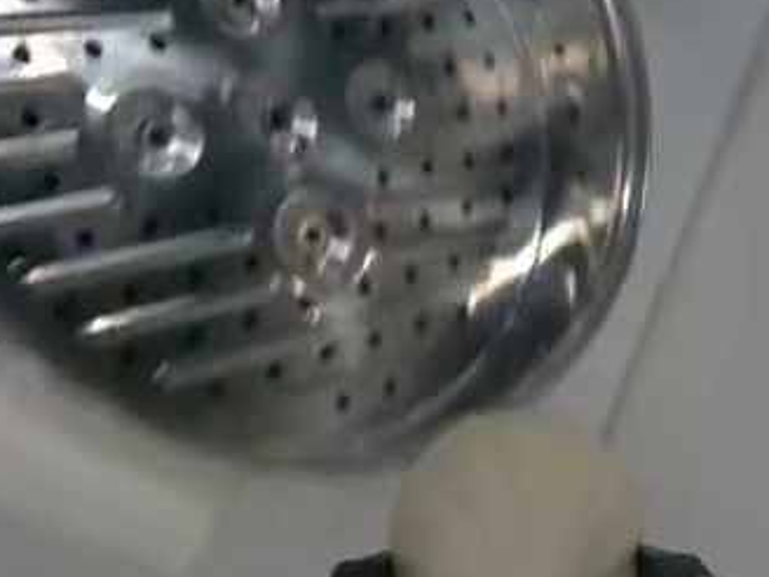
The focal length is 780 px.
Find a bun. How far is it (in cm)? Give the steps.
Position in the image: (514, 524)
Endpoints: (390, 525), (643, 525)
Span in the image = 643 − 390 = 253 px
Physical span ≈ 7.6 cm
Distance from the camera = focal length × physical span / span in the image = 780 × 7.6 / 253 = 23.4 cm
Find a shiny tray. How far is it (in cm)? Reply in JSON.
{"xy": [230, 170], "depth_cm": 32.2}
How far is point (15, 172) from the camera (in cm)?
27.9
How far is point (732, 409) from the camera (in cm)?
52.0
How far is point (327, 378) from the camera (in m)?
0.34
